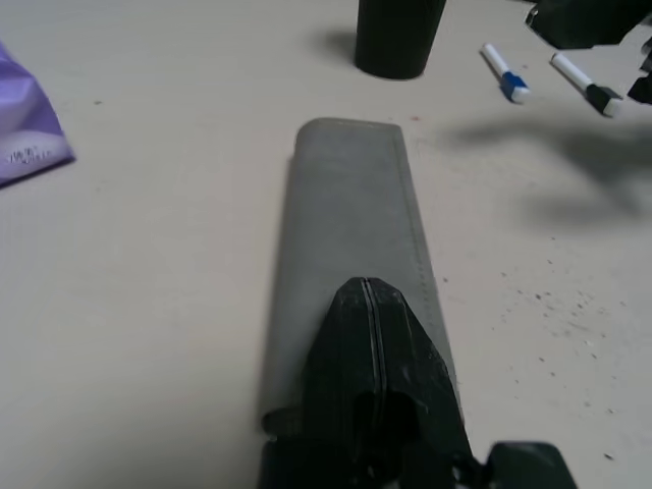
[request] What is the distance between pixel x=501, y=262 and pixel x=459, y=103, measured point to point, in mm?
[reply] 161 mm.
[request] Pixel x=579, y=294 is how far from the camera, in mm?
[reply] 174 mm.
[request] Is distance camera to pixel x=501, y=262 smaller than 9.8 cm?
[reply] Nope.
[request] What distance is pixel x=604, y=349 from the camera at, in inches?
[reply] 6.1 in.
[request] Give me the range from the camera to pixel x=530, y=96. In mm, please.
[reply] 317 mm.
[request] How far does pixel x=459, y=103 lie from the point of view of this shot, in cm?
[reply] 29.6 cm.
